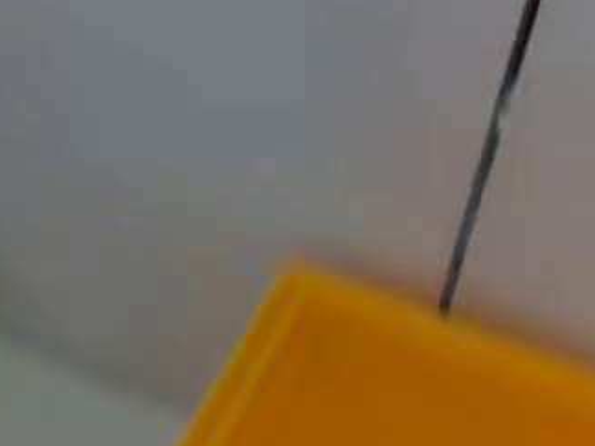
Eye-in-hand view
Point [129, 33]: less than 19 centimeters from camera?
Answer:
no
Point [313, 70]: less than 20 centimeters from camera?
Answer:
no
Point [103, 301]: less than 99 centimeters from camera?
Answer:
yes
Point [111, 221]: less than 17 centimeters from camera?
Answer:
no
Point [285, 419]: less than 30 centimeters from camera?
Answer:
no
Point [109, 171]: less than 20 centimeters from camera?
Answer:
no
